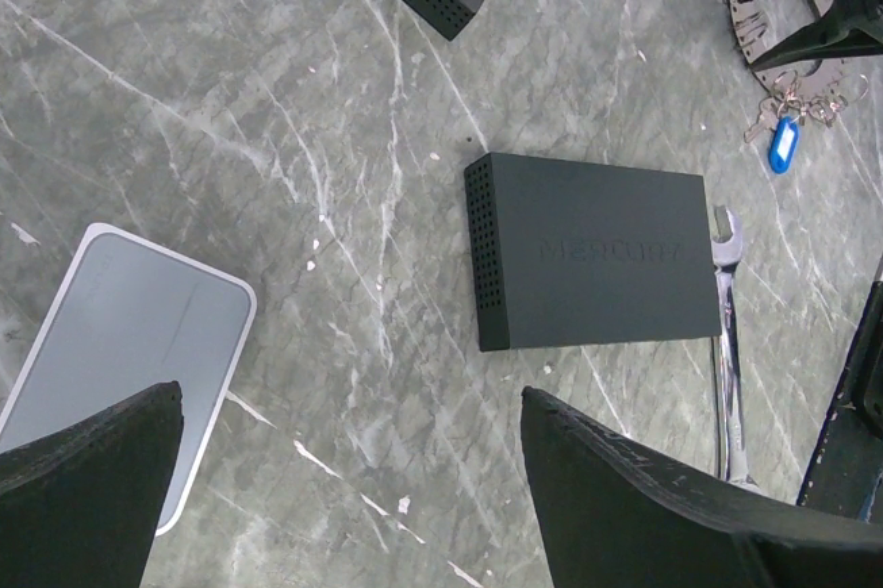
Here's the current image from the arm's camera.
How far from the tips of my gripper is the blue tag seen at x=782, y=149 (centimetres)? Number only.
44.9
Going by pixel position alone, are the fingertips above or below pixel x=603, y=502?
above
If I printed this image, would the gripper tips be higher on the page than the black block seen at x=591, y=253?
no
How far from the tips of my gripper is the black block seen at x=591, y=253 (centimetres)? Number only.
21.2
